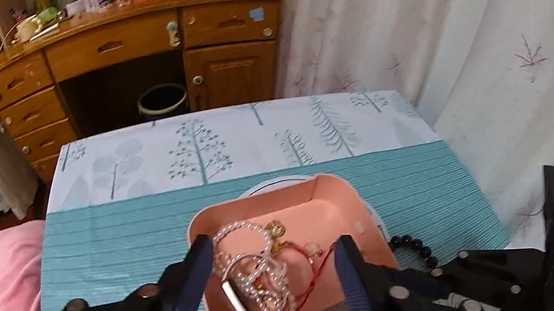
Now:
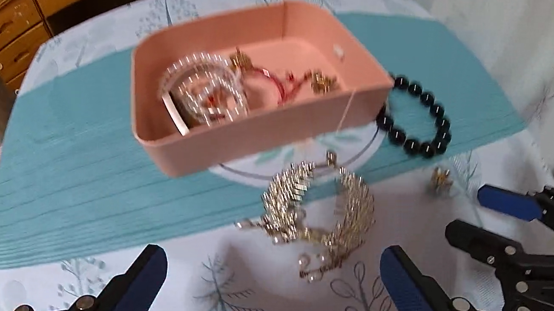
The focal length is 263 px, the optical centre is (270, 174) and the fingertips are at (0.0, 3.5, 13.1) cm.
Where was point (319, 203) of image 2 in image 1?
out of view
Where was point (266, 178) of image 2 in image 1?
out of view
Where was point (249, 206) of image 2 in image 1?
out of view
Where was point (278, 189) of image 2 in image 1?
out of view
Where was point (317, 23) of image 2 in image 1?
[342, 194]
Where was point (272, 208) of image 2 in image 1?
out of view
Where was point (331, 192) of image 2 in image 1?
out of view
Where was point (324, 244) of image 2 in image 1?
out of view
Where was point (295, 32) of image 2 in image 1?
[322, 196]
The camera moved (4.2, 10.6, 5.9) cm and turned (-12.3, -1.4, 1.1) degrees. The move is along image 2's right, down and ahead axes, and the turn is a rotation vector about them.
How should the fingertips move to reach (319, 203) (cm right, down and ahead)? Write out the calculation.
In image 1: out of view, so can't triangulate
Estimated depth ≈ 17.6 cm
Right of the camera = (x - centre x) × depth / focal length = (319 - 270) × 17.6 / 263 = 3.3 cm
Down from the camera = (y - centre y) × depth / focal length = (203 - 174) × 17.6 / 263 = 1.9 cm
Offset = (right, down, depth) - fingertips = (3.3, 1.9, 17.6) - (0.0, 3.5, 13.1) = (3.3, -1.6, 4.5) cm
Between the fingers? no
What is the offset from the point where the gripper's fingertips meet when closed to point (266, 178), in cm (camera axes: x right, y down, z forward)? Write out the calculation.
In image 1: out of view, so can't triangulate
Estimated depth ≈ 18.3 cm
Right of the camera = (x - centre x) × depth / focal length = (266 - 270) × 18.3 / 263 = -0.3 cm
Down from the camera = (y - centre y) × depth / focal length = (178 - 174) × 18.3 / 263 = 0.3 cm
Offset = (right, down, depth) - fingertips = (-0.3, 0.3, 18.3) - (0.0, 3.5, 13.1) = (-0.3, -3.2, 5.2) cm
Between the fingers? no
